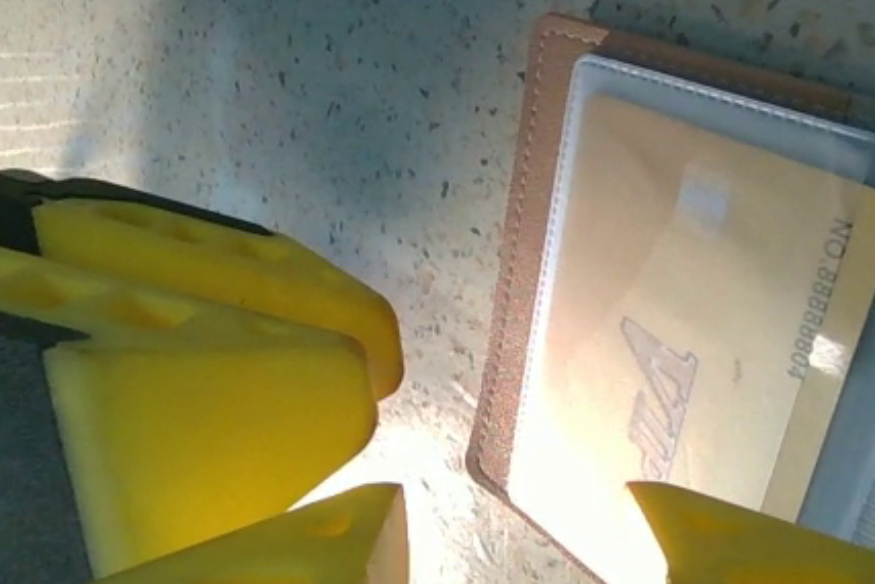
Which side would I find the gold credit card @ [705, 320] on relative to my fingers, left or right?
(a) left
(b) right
(b) right
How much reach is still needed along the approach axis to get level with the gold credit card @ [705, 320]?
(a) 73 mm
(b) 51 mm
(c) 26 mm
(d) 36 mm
(d) 36 mm
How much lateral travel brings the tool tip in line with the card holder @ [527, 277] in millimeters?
Right by 3 mm
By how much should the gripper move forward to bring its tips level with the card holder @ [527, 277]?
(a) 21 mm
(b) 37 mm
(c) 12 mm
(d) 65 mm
(d) 65 mm
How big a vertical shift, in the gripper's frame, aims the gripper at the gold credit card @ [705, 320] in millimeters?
Up by 4 mm
